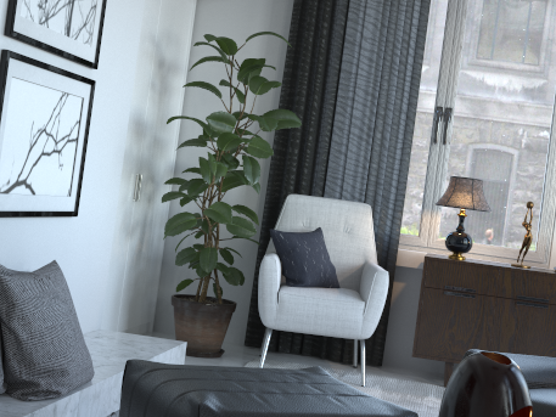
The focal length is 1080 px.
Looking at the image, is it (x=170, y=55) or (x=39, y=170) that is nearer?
(x=39, y=170)

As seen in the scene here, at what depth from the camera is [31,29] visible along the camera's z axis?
3517mm

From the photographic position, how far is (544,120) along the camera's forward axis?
5499 millimetres

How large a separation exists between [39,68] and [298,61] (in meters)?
2.20

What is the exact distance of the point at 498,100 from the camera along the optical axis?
5.54m

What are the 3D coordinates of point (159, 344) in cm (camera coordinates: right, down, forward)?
(-47, 55, 442)

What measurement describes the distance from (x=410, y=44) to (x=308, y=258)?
50.6 inches

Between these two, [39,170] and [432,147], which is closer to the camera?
[39,170]

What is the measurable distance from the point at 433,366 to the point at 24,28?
2992mm

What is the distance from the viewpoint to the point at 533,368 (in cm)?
316

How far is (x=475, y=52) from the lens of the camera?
556 cm

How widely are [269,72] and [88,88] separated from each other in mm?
1795

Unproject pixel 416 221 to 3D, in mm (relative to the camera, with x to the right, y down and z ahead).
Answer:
(727, 70, 5613)

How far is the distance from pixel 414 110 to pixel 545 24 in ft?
2.72

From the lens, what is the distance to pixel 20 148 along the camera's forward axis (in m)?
3.57

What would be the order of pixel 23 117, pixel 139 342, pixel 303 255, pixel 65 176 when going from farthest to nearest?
pixel 303 255
pixel 139 342
pixel 65 176
pixel 23 117

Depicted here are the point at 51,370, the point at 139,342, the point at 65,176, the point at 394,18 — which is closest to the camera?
the point at 51,370

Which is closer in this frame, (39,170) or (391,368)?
(39,170)

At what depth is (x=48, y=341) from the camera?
321 cm

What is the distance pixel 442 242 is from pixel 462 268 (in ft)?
1.67

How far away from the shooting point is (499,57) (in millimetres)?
5541

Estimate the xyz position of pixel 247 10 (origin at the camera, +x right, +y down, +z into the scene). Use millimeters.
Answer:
(-161, -1062, 5756)

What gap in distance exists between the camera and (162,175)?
5.63 metres
